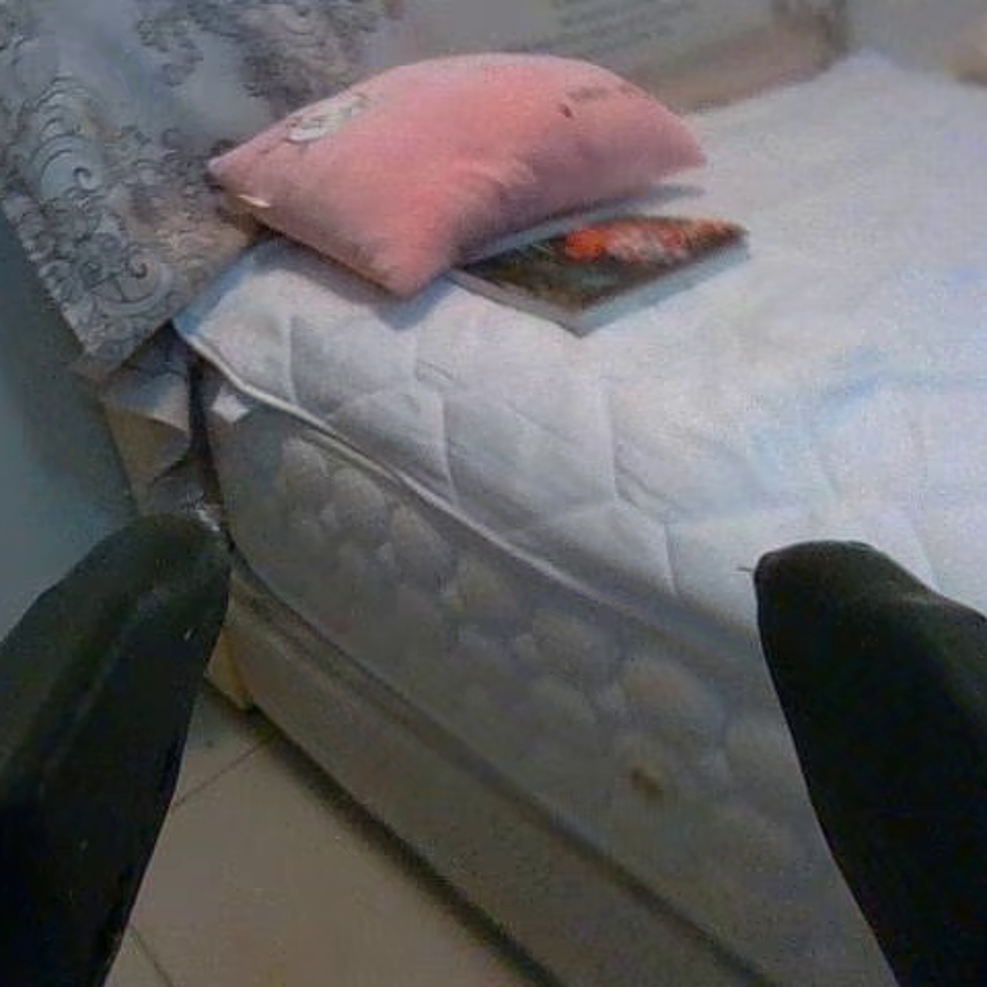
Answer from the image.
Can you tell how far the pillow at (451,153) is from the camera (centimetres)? around 67.0 centimetres
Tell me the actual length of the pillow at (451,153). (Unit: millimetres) around 342 millimetres
